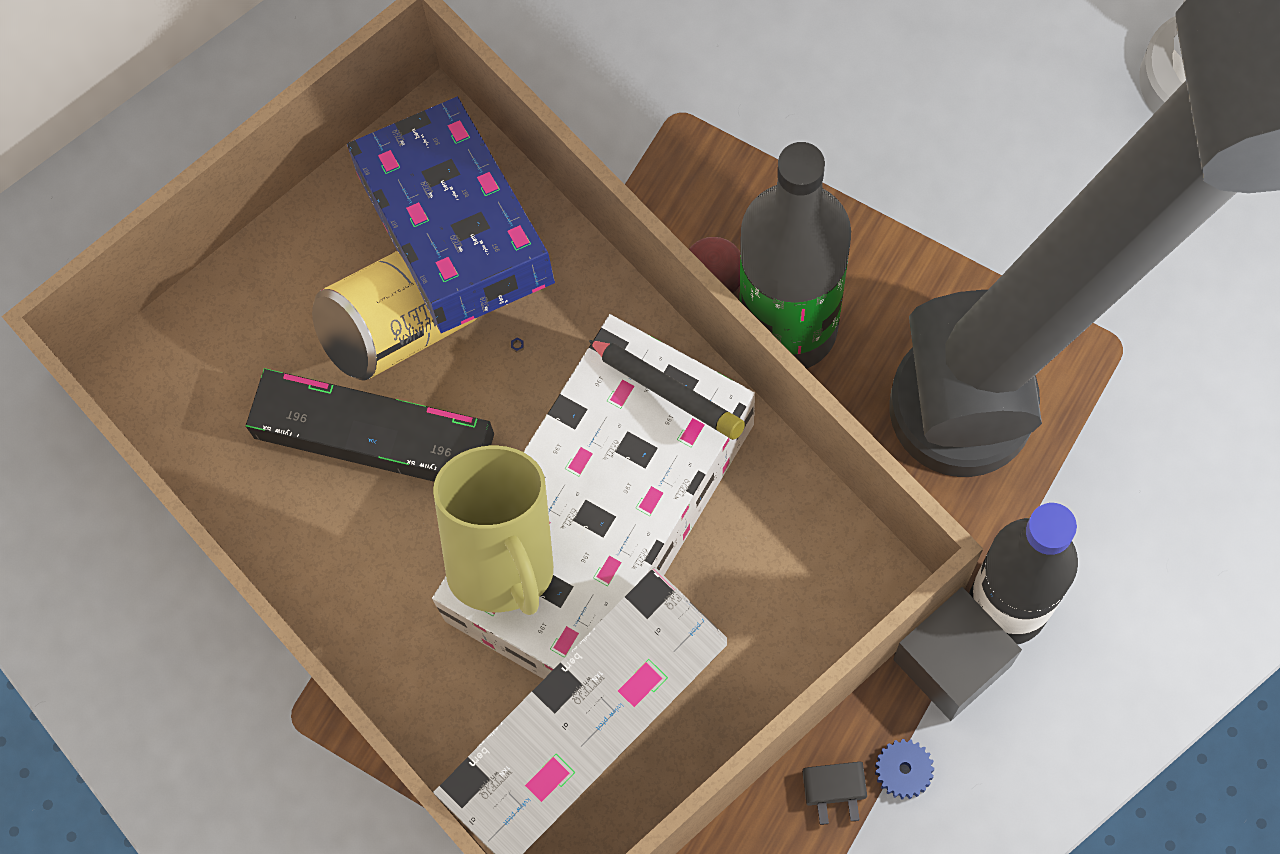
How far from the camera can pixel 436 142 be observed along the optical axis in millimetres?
1633

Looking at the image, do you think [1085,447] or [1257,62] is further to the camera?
[1085,447]

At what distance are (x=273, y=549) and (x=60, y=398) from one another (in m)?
0.212

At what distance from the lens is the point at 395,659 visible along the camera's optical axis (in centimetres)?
160.5

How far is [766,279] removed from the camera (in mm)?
1495

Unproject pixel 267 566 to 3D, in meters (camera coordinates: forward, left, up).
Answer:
(1.630, 0.279, -0.105)

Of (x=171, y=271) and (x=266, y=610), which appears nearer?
(x=266, y=610)

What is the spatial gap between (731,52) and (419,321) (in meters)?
0.357

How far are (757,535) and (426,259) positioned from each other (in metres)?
0.319

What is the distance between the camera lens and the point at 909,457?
5.378 ft

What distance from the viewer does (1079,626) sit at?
1.597 metres

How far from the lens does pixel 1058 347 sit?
143.3 cm

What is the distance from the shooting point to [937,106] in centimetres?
172.6

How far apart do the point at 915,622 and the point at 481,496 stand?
1.048 feet

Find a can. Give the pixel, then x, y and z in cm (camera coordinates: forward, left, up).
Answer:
(374, 319), at (157.6, 19.3, 7.8)

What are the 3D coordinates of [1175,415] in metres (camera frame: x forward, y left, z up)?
(1.642, -0.405, 0.009)

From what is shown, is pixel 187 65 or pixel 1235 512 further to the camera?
pixel 187 65

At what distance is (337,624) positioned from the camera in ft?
5.297

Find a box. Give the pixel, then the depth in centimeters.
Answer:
(451,214), 159.5 centimeters
